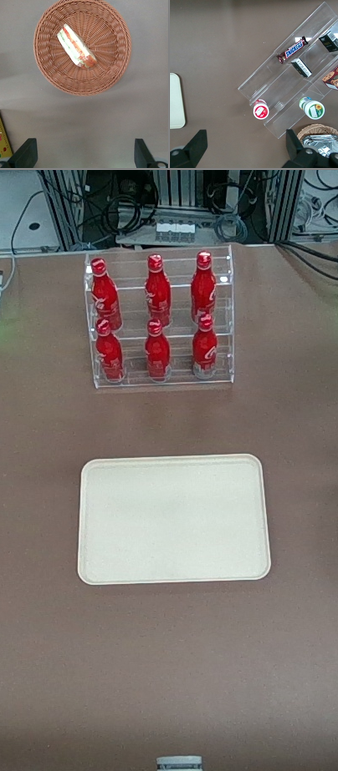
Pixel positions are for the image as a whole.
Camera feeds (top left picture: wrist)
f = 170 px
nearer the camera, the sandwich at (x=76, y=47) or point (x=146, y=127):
the sandwich at (x=76, y=47)
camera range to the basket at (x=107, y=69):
551 millimetres
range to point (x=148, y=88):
566 millimetres
